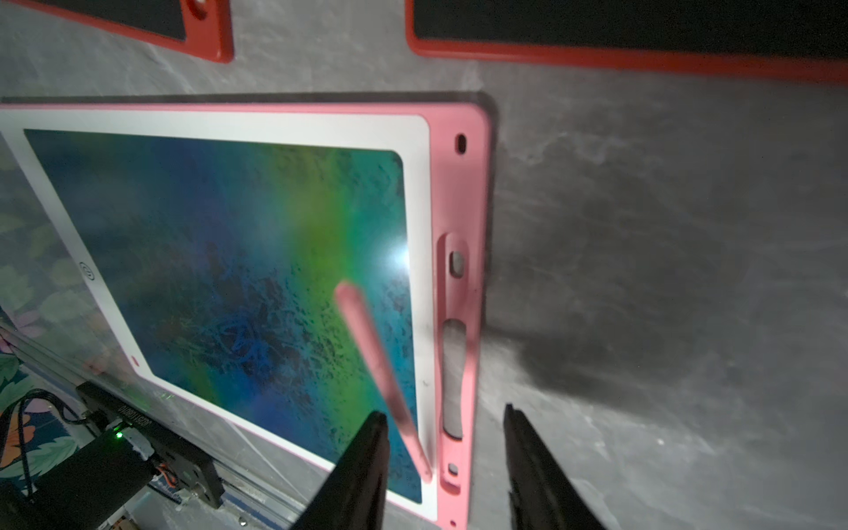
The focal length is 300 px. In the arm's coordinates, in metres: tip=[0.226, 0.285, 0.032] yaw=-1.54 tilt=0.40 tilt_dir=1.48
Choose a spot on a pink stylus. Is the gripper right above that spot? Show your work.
Pink stylus: pixel (351, 304)
Spot straight below the gripper: (454, 374)
Offset right in the picture ≈ -0.042 m
Offset up in the picture ≈ 0.023 m
Picture right, in the arm's axes = (cos(yaw), sin(yaw)) = (cos(-1.54), sin(-1.54)) = (0.031, -1.000)
Picture up, in the arm's axes = (-sin(yaw), cos(yaw)) = (1.000, 0.031)
Move = offset right · picture right + offset up · picture up = -0.042 · (0.031, -1.000) + 0.023 · (1.000, 0.031) = (0.022, 0.043) m
Goal = tip + move = (0.226, 0.285) + (0.022, 0.043) = (0.248, 0.328) m
Distance to move = √(0.022² + 0.043²) = 0.048 m
Lined up (within 0.02 m)? 0.048 ≥ 0.02, so no
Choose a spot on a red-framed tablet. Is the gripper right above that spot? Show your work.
Red-framed tablet: pixel (190, 26)
Spot straight below the gripper: (454, 374)
Offset right in the picture ≈ -0.090 m
Offset up in the picture ≈ 0.111 m
Picture right, in the arm's axes = (cos(yaw), sin(yaw)) = (cos(-1.54), sin(-1.54)) = (0.031, -1.000)
Picture up, in the arm's axes = (-sin(yaw), cos(yaw)) = (1.000, 0.031)
Move = offset right · picture right + offset up · picture up = -0.090 · (0.031, -1.000) + 0.111 · (1.000, 0.031) = (0.108, 0.093) m
Goal = tip + move = (0.226, 0.285) + (0.108, 0.093) = (0.334, 0.378) m
Distance to move = √(0.108² + 0.093²) = 0.143 m
Lined up (within 0.02 m)? 0.143 ≥ 0.02, so no
